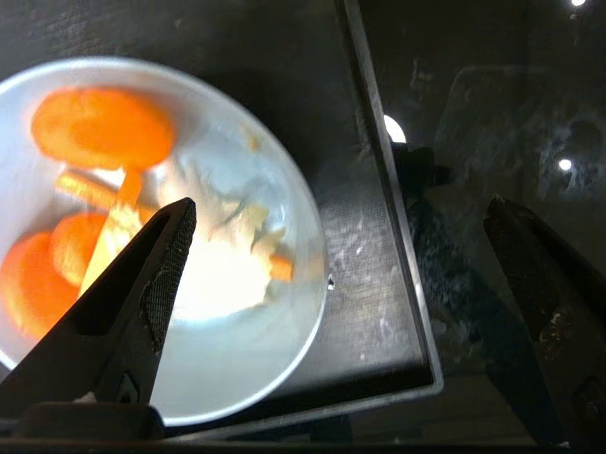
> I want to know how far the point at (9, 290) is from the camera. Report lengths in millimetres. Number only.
136
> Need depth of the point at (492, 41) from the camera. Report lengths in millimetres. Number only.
151
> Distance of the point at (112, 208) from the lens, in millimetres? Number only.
142
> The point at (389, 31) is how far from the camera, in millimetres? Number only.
151
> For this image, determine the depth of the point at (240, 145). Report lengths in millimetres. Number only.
155
